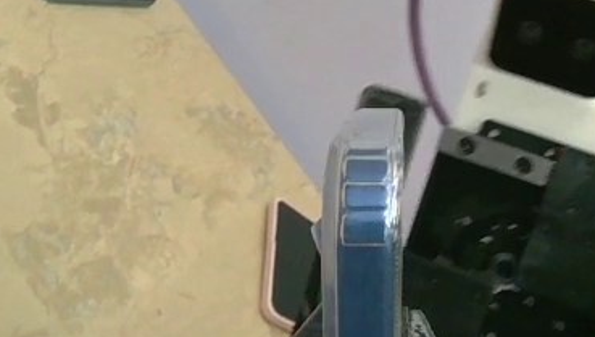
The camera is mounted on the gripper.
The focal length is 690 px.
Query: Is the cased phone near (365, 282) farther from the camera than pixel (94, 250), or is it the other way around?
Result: Pixel (94, 250)
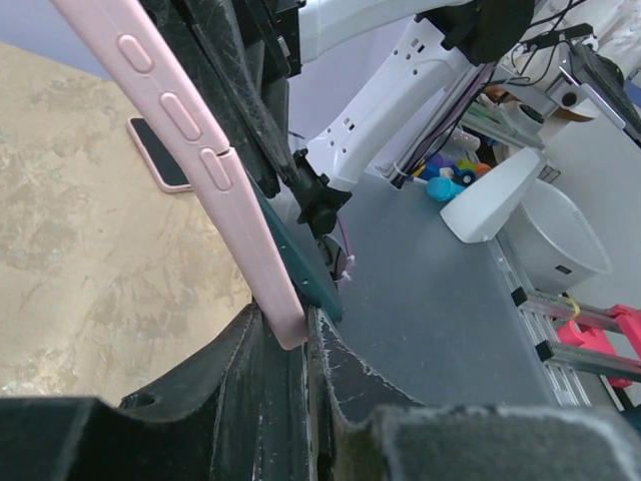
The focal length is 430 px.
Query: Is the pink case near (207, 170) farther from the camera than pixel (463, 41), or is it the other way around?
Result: Pixel (463, 41)
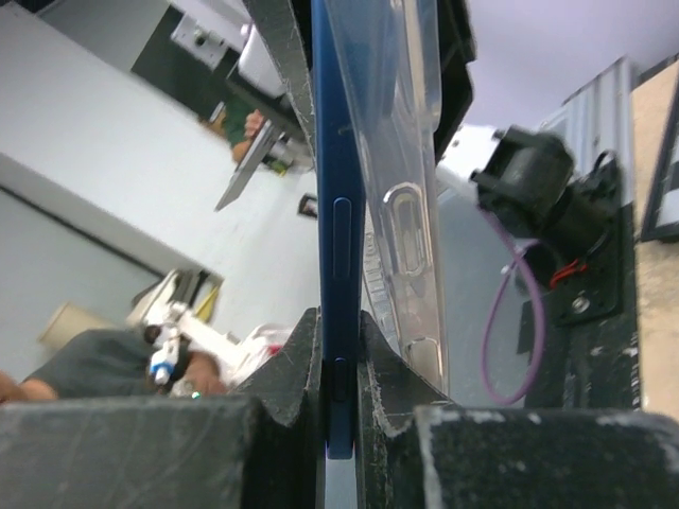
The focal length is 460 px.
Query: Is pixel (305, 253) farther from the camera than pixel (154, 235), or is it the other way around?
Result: Pixel (305, 253)
